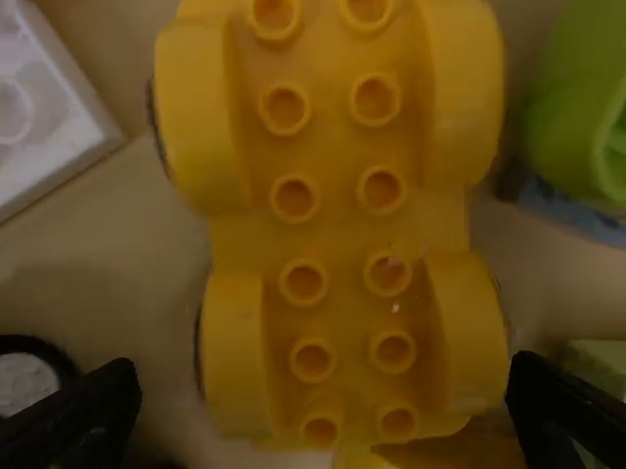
fingertip line-up move for the pale green block at x=599, y=363 = 65 millimeters right, 7 millimeters up
jaw alignment to the white block at x=39, y=107 = 60 millimeters left, 62 millimeters up
L/R of the black wheel at x=28, y=377 w.r.t. gripper = left
forward gap from the fingertips along the approach axis to the white block at x=39, y=107 = 13 millimeters
the black wheel at x=28, y=377 distance to camera = 89 millimeters
